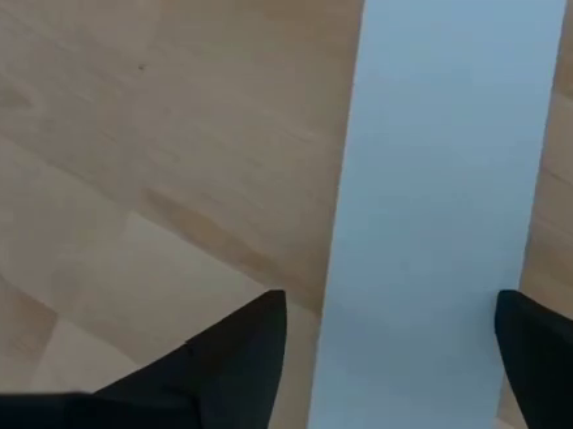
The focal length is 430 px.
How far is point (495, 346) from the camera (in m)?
0.11
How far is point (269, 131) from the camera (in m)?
0.11
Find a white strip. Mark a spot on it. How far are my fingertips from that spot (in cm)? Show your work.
Where the fingertips would meet: pixel (391, 308), depth ~ 10.9 cm
White strip: pixel (456, 64), depth ~ 10.2 cm
Forward = object depth - fingertip depth = 10.2 - 10.9 = -0.7 cm
Right of the fingertips ~ 1.5 cm
Down from the fingertips ~ -6.0 cm
Distance = sqrt(forward**2 + right**2 + down**2) = sqrt((-0.7)**2 + 1.5**2 + (-6.0)**2) = 6.2 cm
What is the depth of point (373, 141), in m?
0.11
